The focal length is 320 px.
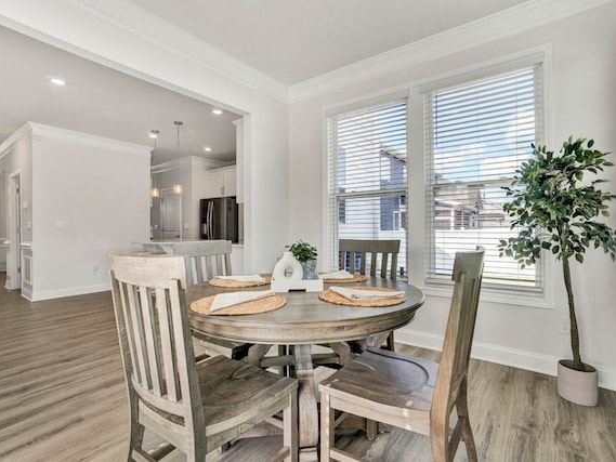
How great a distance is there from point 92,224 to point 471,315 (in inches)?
245

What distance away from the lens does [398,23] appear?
2.65 metres

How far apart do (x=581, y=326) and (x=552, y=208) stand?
3.33 ft

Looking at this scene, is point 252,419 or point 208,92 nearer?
point 252,419

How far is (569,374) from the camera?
2.03m

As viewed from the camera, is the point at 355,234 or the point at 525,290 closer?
the point at 525,290

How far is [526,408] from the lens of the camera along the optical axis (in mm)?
1959

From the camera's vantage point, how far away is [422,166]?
3.00m

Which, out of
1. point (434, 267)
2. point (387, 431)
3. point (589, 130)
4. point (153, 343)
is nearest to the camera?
point (153, 343)

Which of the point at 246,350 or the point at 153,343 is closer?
the point at 153,343

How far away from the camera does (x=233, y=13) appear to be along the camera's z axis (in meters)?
2.51

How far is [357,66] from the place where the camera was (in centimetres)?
332

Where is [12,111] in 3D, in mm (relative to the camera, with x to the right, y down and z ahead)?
(-4008, -1614, 4427)

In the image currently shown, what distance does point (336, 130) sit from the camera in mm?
3641

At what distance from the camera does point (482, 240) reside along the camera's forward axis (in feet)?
8.88

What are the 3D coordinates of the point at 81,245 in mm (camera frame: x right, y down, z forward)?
(-3833, 240, 5523)

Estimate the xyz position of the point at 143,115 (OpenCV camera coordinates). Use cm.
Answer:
(-229, -161, 453)

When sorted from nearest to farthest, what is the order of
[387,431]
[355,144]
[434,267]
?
[387,431] → [434,267] → [355,144]

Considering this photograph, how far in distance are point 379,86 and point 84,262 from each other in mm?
5456

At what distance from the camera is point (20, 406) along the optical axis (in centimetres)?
204

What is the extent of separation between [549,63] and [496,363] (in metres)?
2.33

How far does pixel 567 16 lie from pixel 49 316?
6036mm

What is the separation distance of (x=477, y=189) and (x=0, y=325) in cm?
527
